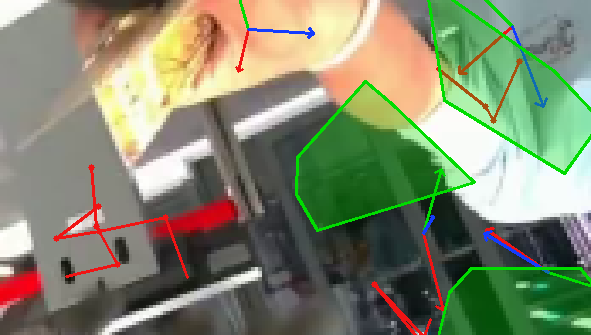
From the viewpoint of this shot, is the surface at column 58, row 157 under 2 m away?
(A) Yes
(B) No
A

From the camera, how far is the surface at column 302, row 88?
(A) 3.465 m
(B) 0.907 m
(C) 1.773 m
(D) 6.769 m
A

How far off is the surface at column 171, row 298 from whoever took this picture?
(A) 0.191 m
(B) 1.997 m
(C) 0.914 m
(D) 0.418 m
C

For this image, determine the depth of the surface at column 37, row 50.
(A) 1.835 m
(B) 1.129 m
B

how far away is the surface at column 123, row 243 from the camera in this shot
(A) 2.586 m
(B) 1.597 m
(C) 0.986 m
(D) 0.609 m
C

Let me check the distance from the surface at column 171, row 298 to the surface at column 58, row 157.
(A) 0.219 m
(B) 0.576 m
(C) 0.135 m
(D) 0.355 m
D

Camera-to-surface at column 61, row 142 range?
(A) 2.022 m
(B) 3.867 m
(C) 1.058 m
C

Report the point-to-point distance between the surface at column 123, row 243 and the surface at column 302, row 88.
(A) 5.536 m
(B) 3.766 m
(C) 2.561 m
C

